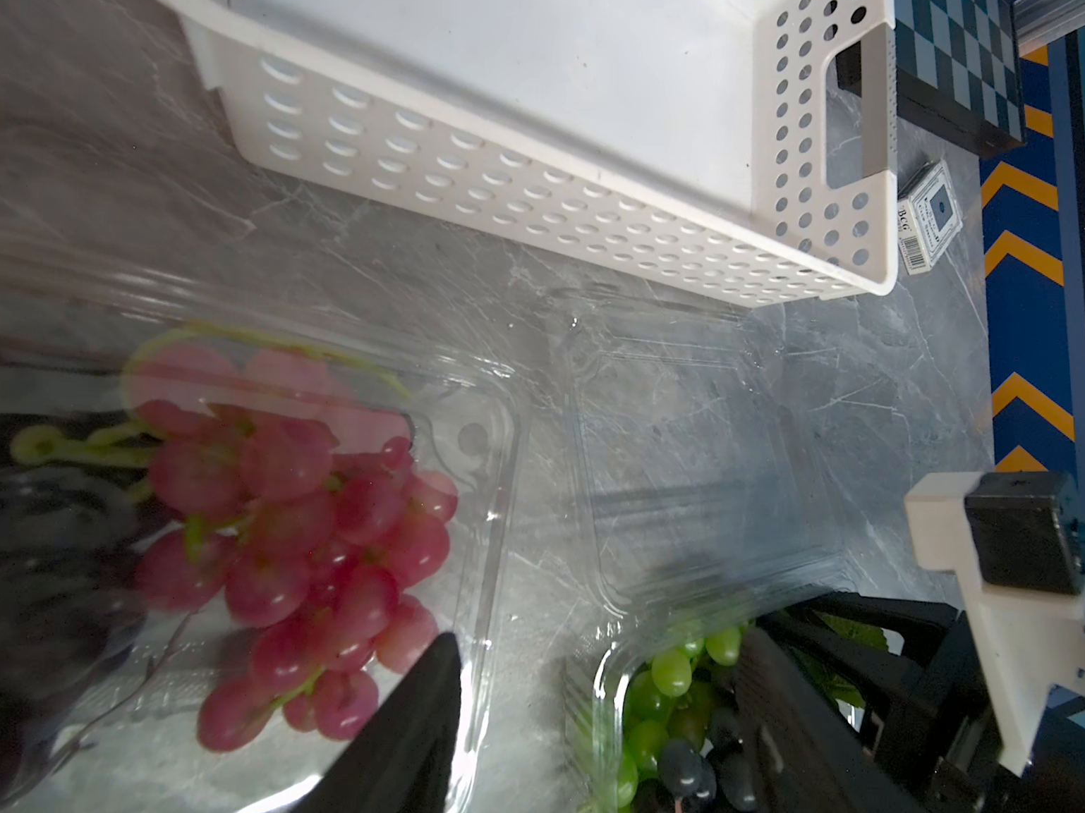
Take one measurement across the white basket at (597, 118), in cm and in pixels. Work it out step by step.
True span ≈ 29.2 cm
Edges: (234, 139), (894, 139)
Span in pixels = 894 − 234 = 660 px
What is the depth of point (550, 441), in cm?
22.2
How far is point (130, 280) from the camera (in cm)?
14.7
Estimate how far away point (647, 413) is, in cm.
25.5
